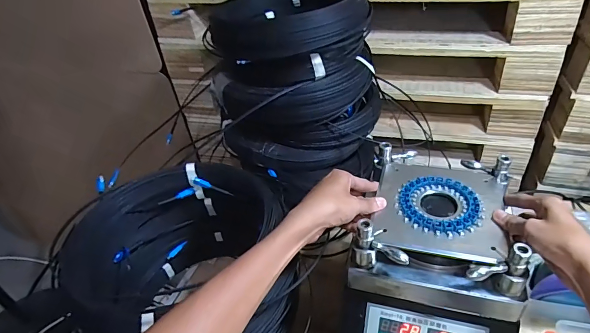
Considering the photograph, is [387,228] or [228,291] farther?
[387,228]

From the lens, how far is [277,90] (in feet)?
2.16

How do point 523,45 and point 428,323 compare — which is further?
point 523,45

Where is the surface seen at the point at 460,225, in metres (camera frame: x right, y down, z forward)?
(0.211, 0.075, 0.438)

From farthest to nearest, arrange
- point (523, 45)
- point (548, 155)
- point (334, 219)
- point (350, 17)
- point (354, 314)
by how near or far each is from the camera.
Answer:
point (548, 155)
point (523, 45)
point (350, 17)
point (354, 314)
point (334, 219)

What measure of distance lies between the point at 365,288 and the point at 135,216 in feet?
1.28

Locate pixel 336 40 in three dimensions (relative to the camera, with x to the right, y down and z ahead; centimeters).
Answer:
(7.7, -22.8, 65.5)

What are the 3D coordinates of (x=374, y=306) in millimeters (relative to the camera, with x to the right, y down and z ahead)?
(106, 186, 467)

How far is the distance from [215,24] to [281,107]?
0.703 ft

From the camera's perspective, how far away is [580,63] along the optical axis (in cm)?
78.0

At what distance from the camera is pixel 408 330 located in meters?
0.46

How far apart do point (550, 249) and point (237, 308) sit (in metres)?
0.32

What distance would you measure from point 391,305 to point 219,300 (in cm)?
24.3

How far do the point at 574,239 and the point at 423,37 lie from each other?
26.61 inches

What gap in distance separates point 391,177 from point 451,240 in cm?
14.4

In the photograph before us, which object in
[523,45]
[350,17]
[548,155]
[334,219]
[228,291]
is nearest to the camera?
[228,291]

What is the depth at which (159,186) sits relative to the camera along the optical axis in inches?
24.84

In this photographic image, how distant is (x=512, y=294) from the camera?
0.40 metres

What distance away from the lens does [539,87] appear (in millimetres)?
823

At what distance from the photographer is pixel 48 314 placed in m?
1.66

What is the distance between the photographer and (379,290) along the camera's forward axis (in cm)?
45.0

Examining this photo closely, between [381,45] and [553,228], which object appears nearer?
[553,228]

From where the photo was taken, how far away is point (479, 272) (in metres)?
0.39
